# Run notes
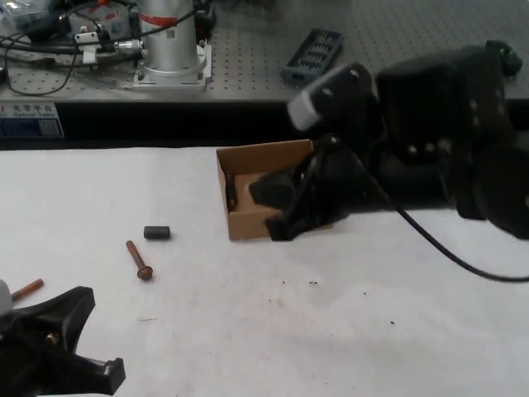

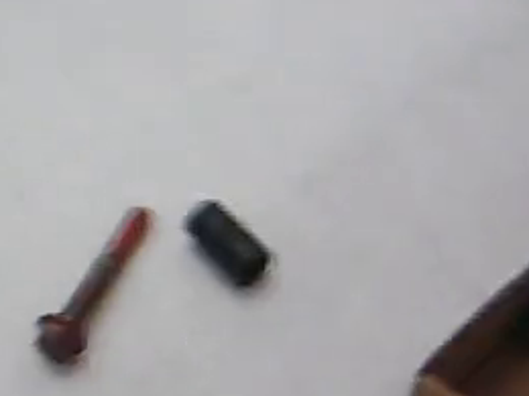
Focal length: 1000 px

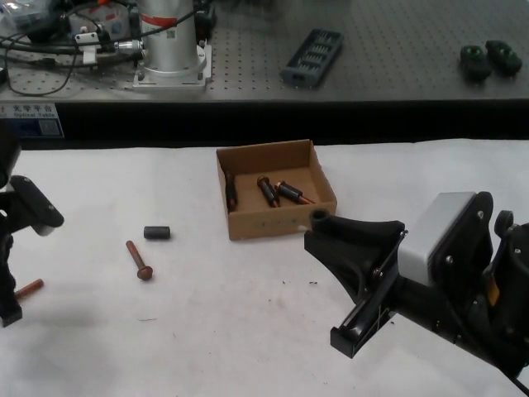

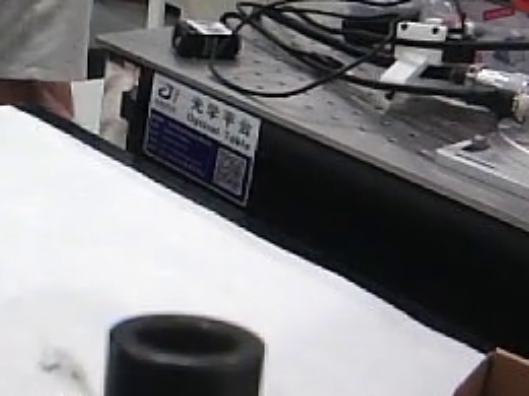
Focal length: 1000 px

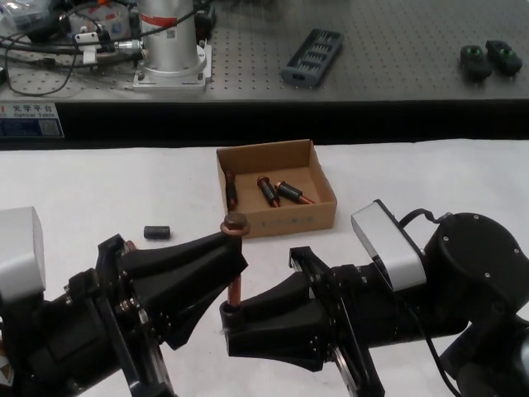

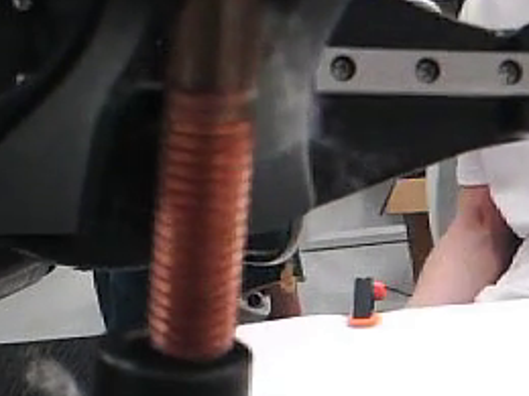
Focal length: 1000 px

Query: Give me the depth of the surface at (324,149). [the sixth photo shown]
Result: 174 mm
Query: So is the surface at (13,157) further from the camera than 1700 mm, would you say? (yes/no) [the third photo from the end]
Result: no
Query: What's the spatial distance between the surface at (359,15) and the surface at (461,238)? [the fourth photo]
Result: 298 mm
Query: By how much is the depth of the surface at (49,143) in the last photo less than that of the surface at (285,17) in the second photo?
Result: 350 mm
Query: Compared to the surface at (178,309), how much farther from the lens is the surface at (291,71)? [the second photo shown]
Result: 83 mm
